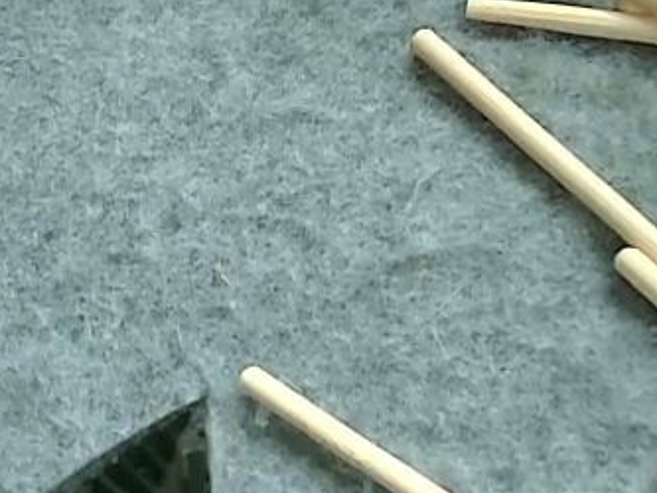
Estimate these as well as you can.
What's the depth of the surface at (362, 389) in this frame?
around 175 millimeters
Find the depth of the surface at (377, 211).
around 187 millimeters
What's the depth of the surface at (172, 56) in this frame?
around 202 millimeters
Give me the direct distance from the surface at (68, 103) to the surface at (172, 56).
around 26 millimeters
